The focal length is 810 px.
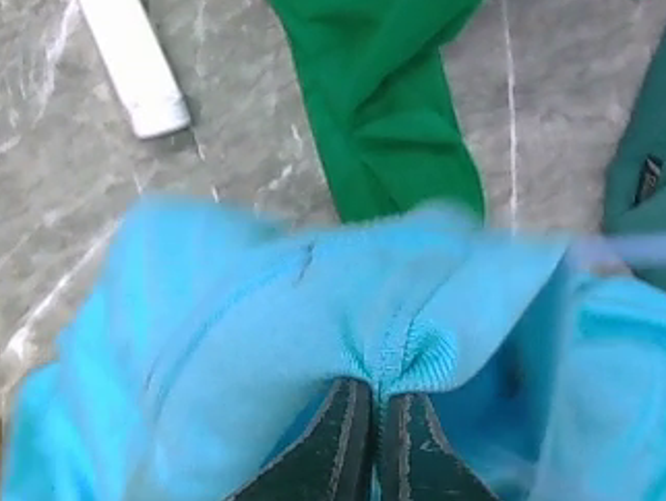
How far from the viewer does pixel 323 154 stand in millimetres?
458

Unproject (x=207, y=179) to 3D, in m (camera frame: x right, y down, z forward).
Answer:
(-0.066, -0.038, 0.447)

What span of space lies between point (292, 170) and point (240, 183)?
29 mm

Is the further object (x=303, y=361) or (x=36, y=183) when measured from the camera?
(x=36, y=183)

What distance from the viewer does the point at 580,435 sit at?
1.170 ft

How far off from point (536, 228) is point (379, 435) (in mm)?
368

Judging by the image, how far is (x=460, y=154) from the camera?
43.6 centimetres

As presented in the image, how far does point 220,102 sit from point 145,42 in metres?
0.049

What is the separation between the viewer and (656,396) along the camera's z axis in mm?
372

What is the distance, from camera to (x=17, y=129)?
441 millimetres

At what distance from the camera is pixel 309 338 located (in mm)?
151

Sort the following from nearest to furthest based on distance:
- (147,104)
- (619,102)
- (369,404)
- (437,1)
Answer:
(369,404)
(437,1)
(147,104)
(619,102)

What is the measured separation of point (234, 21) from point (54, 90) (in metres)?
0.106

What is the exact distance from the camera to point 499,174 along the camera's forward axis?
0.473 m

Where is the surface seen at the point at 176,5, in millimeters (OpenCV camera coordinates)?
(-87, -138, 478)

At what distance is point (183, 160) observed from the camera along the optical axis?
448mm

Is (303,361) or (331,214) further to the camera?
(331,214)

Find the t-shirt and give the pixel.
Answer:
(207,357)
